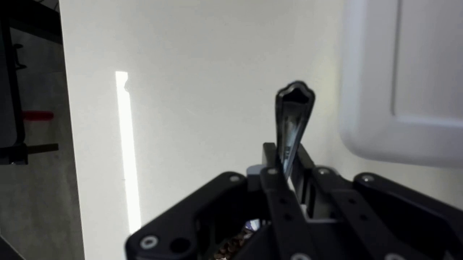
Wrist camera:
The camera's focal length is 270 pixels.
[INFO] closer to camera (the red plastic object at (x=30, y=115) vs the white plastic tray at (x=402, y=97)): the white plastic tray
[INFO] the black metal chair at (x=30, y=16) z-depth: 59 cm
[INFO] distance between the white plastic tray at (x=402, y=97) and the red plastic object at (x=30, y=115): 64 cm
